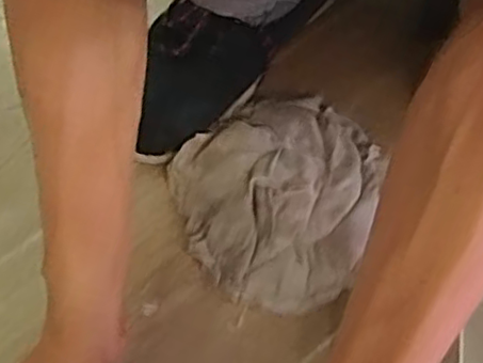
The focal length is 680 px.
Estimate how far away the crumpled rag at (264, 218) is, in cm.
51.9
